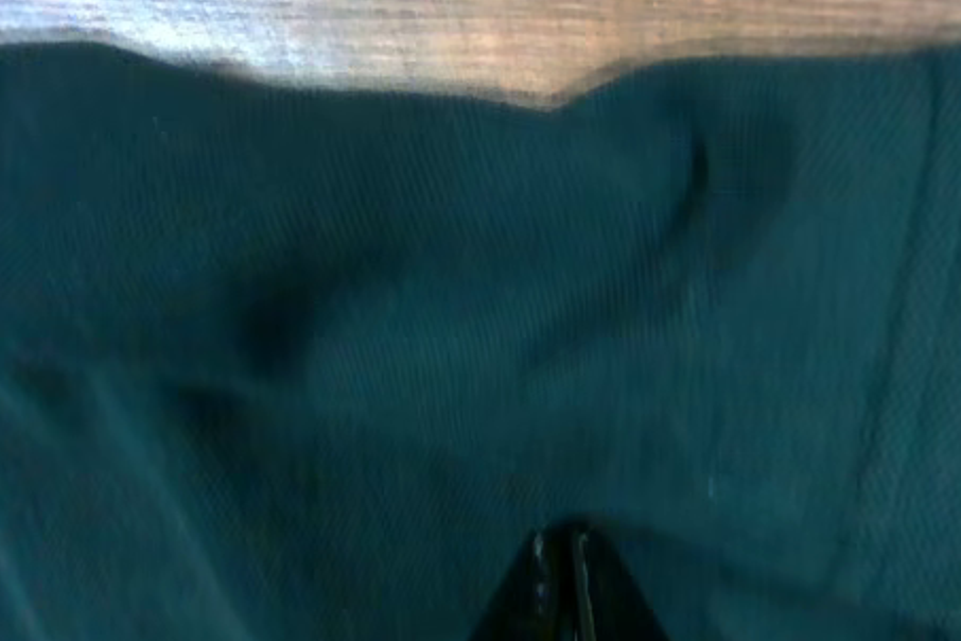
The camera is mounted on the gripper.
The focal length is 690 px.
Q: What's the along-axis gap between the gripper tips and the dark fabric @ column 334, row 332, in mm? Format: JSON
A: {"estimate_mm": 15}
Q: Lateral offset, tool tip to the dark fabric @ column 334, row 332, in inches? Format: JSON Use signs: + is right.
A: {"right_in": -1.4}
